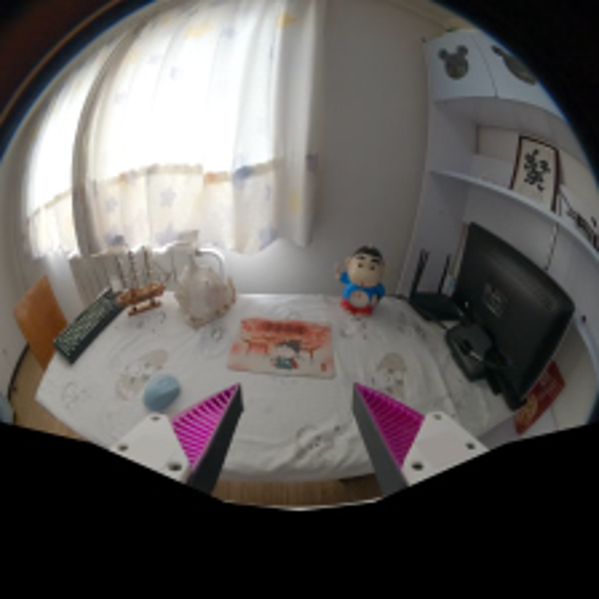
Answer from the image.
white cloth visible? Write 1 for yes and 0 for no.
1
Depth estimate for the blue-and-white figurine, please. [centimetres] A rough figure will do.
about 66 cm
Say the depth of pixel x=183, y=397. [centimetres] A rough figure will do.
about 43 cm
